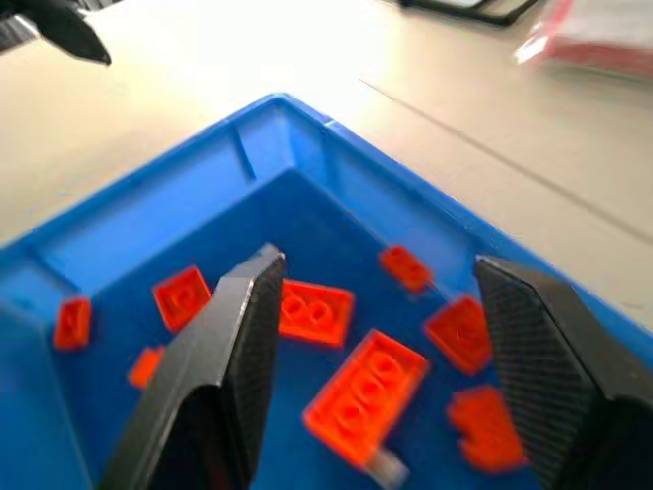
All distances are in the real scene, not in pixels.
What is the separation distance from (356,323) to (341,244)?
0.06 meters

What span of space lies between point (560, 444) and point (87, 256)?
26.4 cm

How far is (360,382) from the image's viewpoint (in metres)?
0.18

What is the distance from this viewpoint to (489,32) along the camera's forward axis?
0.39 metres

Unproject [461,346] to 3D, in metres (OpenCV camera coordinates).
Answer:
(0.065, 0.047, 0.187)

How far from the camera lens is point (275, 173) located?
0.30m

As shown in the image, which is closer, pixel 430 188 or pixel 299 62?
pixel 430 188

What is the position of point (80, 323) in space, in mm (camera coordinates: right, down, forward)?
(-145, 47, 240)

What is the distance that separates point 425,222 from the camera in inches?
7.72

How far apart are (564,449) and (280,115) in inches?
10.02

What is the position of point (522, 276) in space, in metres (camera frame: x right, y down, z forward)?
(0.040, 0.006, 0.080)

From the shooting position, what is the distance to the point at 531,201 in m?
0.26

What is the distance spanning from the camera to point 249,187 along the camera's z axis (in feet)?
0.96

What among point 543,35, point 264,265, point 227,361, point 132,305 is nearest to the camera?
point 227,361

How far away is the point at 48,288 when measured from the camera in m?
0.25

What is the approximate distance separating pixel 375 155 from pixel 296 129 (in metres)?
0.08

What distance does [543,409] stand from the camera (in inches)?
2.71

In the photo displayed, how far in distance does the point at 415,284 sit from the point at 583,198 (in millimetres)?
131

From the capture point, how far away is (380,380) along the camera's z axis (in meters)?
0.18

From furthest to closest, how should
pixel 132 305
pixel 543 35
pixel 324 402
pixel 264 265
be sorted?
pixel 543 35 > pixel 132 305 > pixel 324 402 > pixel 264 265

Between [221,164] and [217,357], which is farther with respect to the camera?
[221,164]

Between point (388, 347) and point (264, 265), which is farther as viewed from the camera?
point (388, 347)

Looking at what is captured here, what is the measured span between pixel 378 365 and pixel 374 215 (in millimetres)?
91
